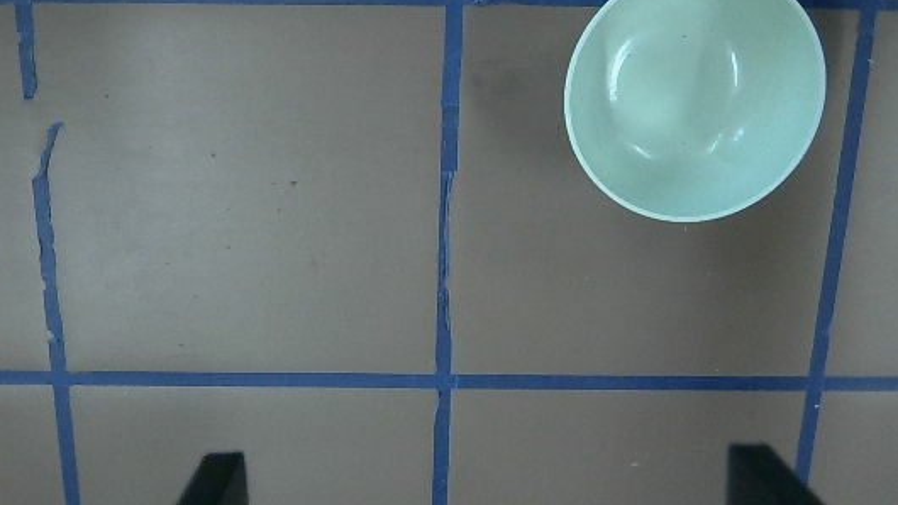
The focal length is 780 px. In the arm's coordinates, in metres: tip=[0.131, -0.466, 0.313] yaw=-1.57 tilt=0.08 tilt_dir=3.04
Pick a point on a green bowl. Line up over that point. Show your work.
Green bowl: at (695, 94)
Going straight down, the gripper lands at: (449, 184)
Gap right in the picture ~ 0.144 m
Gap up in the picture ~ 0.053 m
Picture right, in the arm's axes = (cos(yaw), sin(yaw)) = (cos(-1.57), sin(-1.57)) = (0.001, -1.000)
Picture up, in the arm's axes = (-sin(yaw), cos(yaw)) = (1.000, 0.001)
Move = gap right * picture right + gap up * picture up = 0.144 * (0.001, -1.000) + 0.053 * (1.000, 0.001) = (0.053, -0.144) m
Target = tip + move = (0.131, -0.466) + (0.053, -0.144) = (0.184, -0.610) m
Length of the move = sqrt(0.053**2 + (-0.144)**2) = 0.153 m
Lined up before the move (within 0.02 m)? 0.153 >= 0.02, so no
